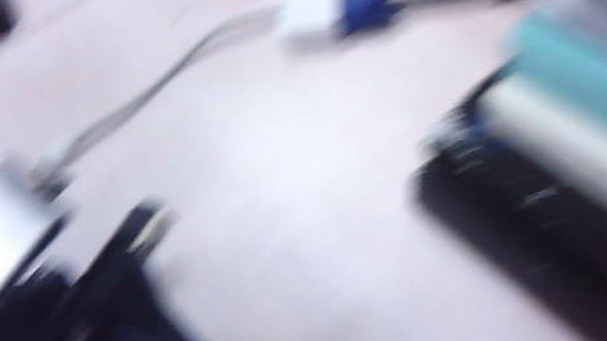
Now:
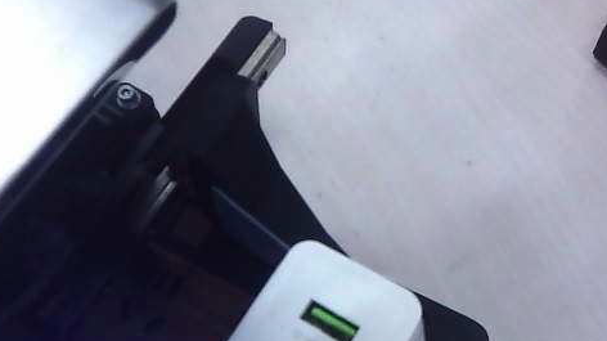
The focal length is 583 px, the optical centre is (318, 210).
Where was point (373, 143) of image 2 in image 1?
[259, 286]
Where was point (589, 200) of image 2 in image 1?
[423, 315]
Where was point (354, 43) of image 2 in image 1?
[241, 205]
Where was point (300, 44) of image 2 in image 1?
[198, 210]
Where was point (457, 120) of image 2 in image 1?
[322, 261]
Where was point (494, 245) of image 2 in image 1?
out of view
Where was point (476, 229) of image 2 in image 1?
out of view
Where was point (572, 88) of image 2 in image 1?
[405, 228]
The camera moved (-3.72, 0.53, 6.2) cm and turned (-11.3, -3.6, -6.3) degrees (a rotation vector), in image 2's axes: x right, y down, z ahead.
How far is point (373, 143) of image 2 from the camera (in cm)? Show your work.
Same point in image 1: (259, 286)
Lens distortion: small
With the camera's turn undone = (259, 286) rotated by (11.3, 3.6, 6.3) degrees = (294, 166)
Parallax in x = 294 - 373 = -79 px
Pixels from centre = 294 - 318 = -24 px
Depth = (focal length * move right - pixels from centre * move ahead) / parallax = (583 * (-3.72) - (-24) * 6.2) / (-79) = (-2168.76 - (-148.8)) / (-79) = -2019.96 / (-79) = 25.6 cm
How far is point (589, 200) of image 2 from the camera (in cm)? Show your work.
Same point in image 1: (423, 315)
Lens distortion: small
With the camera's turn undone = (423, 315) rotated by (11.3, 3.6, 6.3) degrees = (453, 212)
Parallax in x = 453 - 589 = -136 px
Pixels from centre = 453 - 318 = 135 px
Depth = (focal length * move right - pixels from centre * move ahead) / parallax = (583 * (-3.72) - 135 * 6.2) / (-136) = (-2168.76 - 837) / (-136) = -3005.76 / (-136) = 22.1 cm
